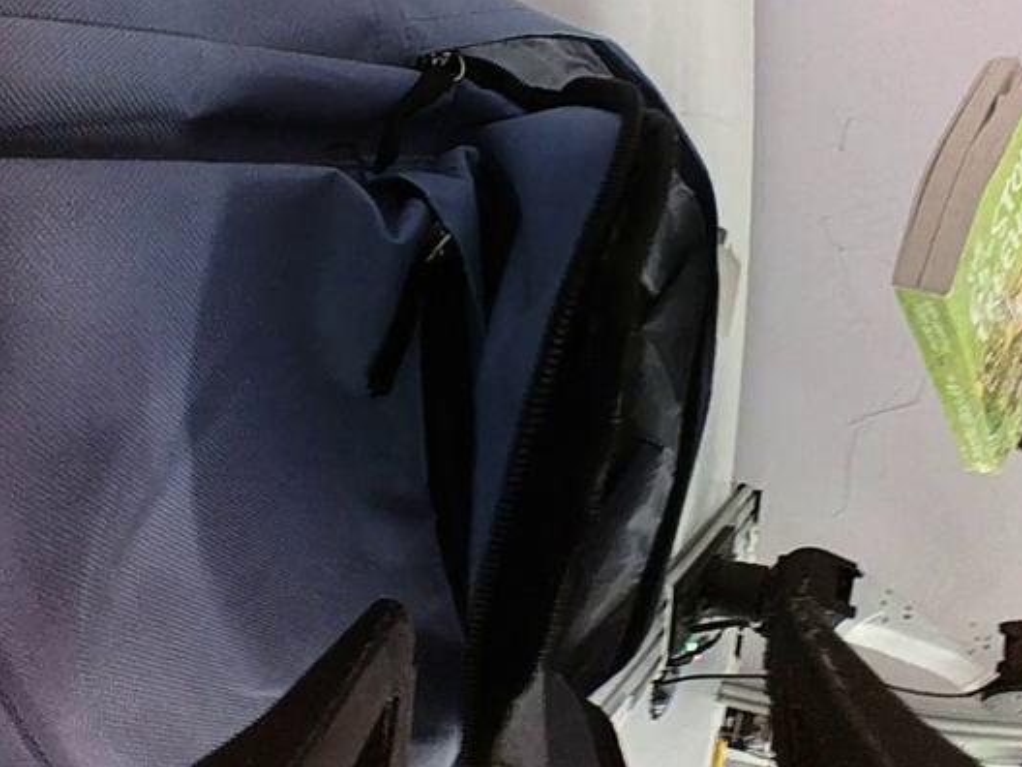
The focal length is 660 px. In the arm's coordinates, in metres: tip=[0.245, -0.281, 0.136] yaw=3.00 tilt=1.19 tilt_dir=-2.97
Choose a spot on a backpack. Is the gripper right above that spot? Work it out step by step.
Backpack: at (229, 326)
Spot straight below the gripper: (220, 496)
Gap right in the picture ~ 0.010 m
Gap up in the picture ~ 0.039 m
Picture right, in the arm's axes = (cos(yaw), sin(yaw)) = (cos(3.00), sin(3.00)) = (-0.990, 0.141)
Picture up, in the arm's axes = (-sin(yaw), cos(yaw)) = (-0.141, -0.990)
Move = gap right * picture right + gap up * picture up = 0.010 * (-0.990, 0.141) + 0.039 * (-0.141, -0.990) = (-0.015, -0.037) m
Target = tip + move = (0.245, -0.281) + (-0.015, -0.037) = (0.230, -0.318) m
Length of the move = sqrt((-0.015)**2 + (-0.037)**2) = 0.040 m
Lined up (within 0.02 m)? 0.040 >= 0.02, so no
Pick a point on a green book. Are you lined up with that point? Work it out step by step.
Green book: at (1013, 248)
Spot straight below the gripper: (220, 496)
Gap right in the picture ~ 0.222 m
Gap up in the picture ~ 0.047 m
Picture right, in the arm's axes = (cos(yaw), sin(yaw)) = (cos(3.00), sin(3.00)) = (-0.990, 0.141)
Picture up, in the arm's axes = (-sin(yaw), cos(yaw)) = (-0.141, -0.990)
Move = gap right * picture right + gap up * picture up = 0.222 * (-0.990, 0.141) + 0.047 * (-0.141, -0.990) = (-0.226, -0.015) m
Target = tip + move = (0.245, -0.281) + (-0.226, -0.015) = (0.019, -0.296) m
Length of the move = sqrt((-0.226)**2 + (-0.015)**2) = 0.226 m
Lined up (within 0.02 m)? 0.226 >= 0.02, so no
